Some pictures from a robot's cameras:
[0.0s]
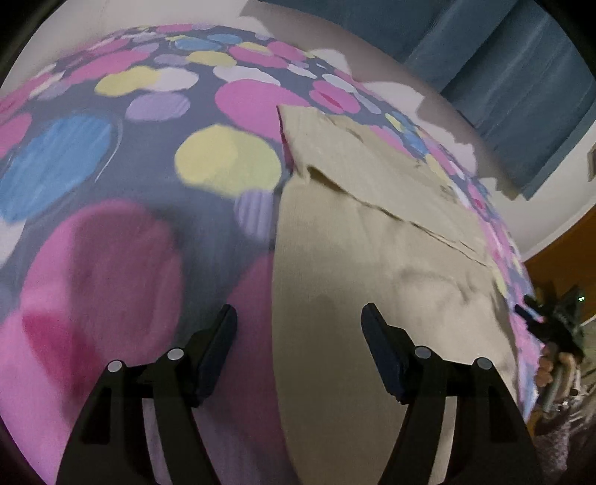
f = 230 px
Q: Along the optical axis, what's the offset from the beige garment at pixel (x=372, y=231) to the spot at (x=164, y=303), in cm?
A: Approx. -10.0cm.
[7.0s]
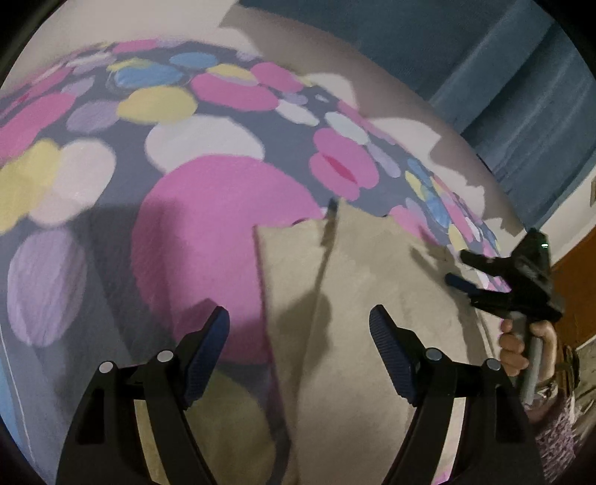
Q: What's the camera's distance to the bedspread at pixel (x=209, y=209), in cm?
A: Approx. 15.0cm.
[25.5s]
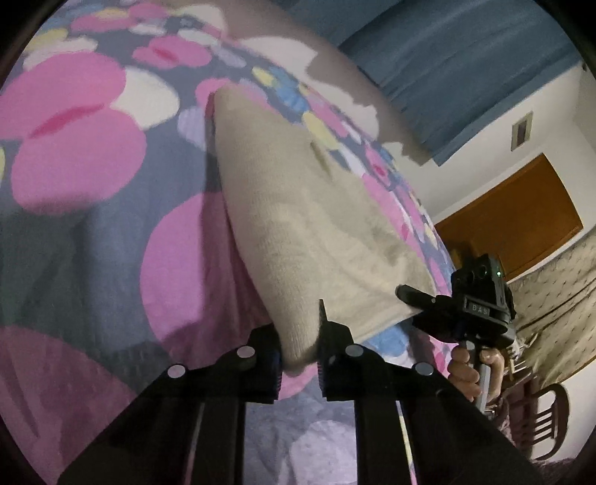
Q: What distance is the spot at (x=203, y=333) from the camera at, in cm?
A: Approx. 10.1cm.
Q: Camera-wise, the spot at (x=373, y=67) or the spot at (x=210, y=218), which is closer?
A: The spot at (x=210, y=218).
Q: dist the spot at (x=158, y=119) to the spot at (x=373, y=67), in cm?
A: Approx. 65.2cm.
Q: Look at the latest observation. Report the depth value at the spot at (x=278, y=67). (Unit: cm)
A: Approx. 46.7cm.
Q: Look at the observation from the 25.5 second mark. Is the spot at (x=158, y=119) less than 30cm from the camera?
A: Yes.
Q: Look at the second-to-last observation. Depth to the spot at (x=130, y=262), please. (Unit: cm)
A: Approx. 10.4cm.
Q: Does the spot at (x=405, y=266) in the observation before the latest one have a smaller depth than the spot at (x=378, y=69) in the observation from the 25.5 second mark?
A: Yes.
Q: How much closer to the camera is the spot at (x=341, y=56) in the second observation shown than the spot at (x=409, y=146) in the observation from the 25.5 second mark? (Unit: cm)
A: 62.8cm.
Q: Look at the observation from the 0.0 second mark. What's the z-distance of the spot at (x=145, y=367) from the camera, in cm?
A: Approx. 6.3cm.
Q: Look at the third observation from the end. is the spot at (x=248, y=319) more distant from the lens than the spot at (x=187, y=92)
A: No.
